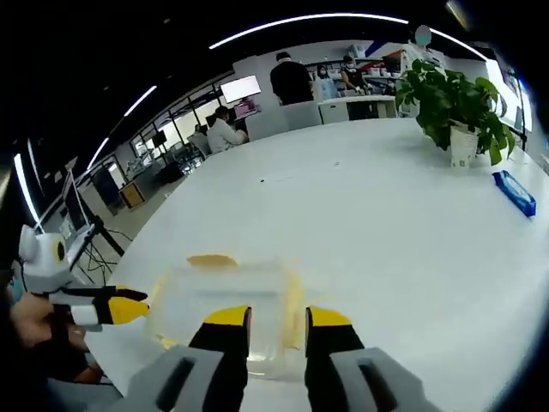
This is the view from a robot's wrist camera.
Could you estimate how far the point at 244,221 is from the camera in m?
About 0.37 meters from the camera.
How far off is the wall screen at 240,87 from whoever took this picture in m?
Roughly 2.20 meters from the viewpoint.
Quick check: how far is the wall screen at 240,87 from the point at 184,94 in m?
I get 3.05 meters.
